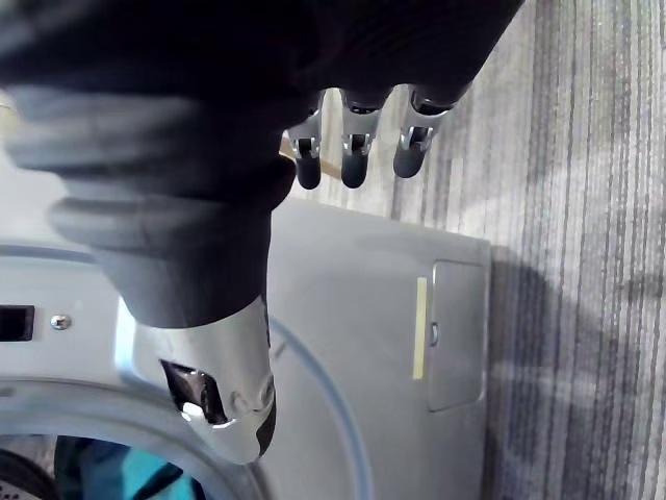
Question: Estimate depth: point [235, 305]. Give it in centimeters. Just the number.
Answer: 6.9

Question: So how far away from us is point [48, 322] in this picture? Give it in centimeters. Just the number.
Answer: 14.3

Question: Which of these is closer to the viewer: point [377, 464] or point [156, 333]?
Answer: point [156, 333]

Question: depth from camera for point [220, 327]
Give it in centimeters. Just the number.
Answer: 6.9

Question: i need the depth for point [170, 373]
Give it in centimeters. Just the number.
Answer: 7.5

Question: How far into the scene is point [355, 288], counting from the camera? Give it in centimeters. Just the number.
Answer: 25.0

